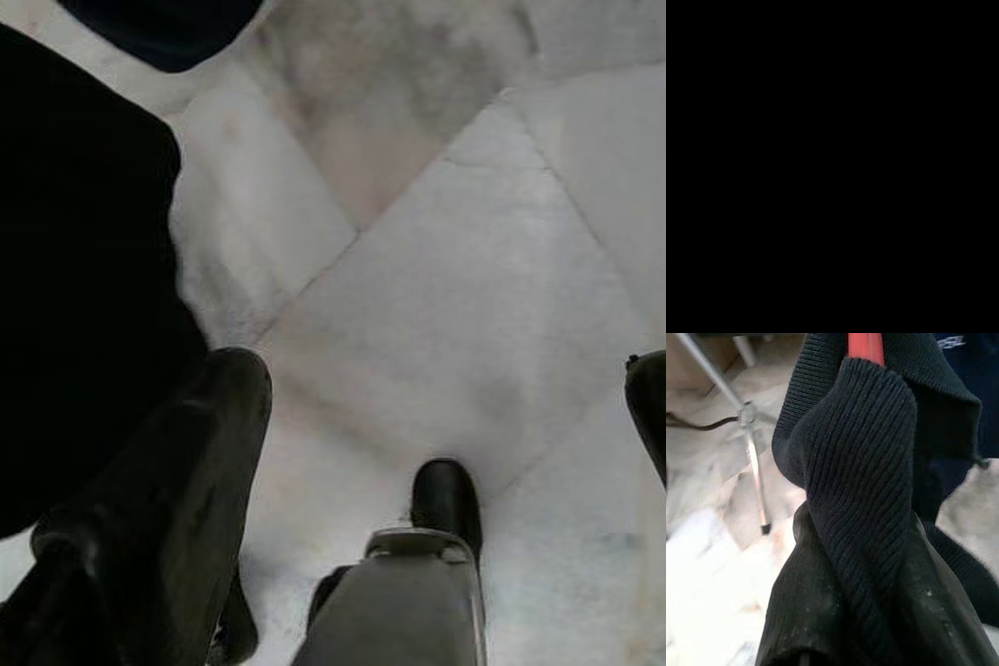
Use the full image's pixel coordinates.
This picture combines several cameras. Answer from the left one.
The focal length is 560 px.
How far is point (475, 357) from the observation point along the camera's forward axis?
0.609 metres

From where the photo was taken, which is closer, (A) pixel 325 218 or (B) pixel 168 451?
(B) pixel 168 451

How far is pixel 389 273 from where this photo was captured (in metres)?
0.644

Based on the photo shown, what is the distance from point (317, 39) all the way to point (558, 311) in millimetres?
445

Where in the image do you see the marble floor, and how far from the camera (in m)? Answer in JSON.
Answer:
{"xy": [472, 264], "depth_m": 0.617}

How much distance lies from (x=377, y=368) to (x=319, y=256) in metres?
0.151

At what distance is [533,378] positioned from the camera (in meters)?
0.590

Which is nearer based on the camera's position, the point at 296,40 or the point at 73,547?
the point at 73,547

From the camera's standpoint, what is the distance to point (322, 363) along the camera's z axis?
66.1 centimetres

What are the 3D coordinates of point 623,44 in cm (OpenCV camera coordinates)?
(31.5, -31.4, 58.3)

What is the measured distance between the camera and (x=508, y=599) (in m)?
0.585

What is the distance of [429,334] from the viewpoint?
2.052 feet

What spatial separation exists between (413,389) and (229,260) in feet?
0.920

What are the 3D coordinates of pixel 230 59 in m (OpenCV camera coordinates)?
(-0.132, -0.359, 0.730)

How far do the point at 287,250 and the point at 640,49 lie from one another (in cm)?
44.9

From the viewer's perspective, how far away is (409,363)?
0.630 meters

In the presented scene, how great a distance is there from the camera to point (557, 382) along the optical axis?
0.582 m

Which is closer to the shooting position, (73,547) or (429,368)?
(73,547)
